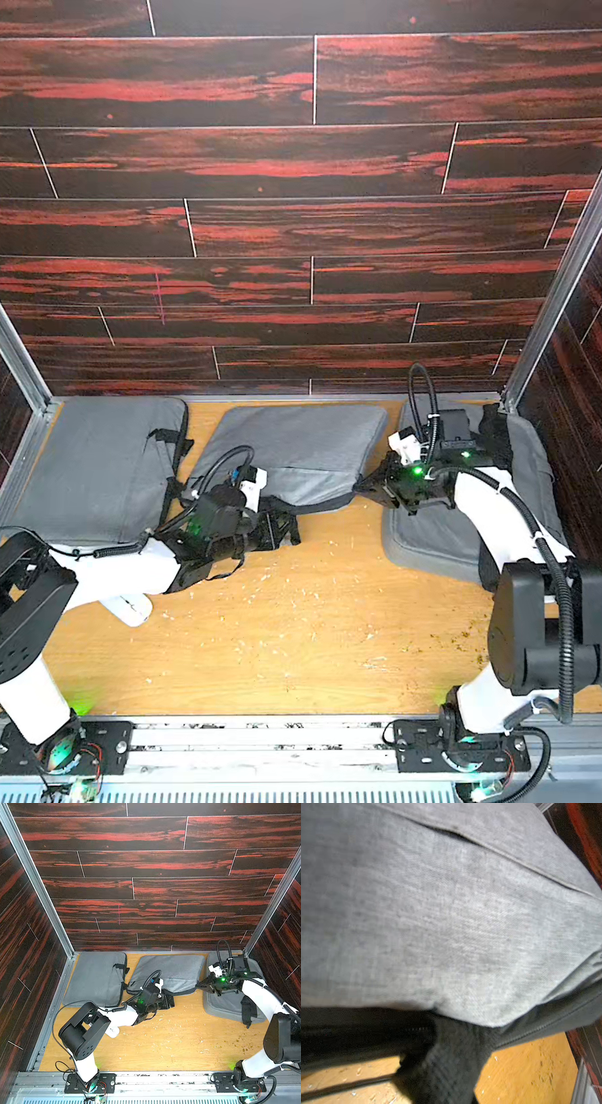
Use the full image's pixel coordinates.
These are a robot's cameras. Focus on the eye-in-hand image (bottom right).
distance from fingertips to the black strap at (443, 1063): 0.042 metres
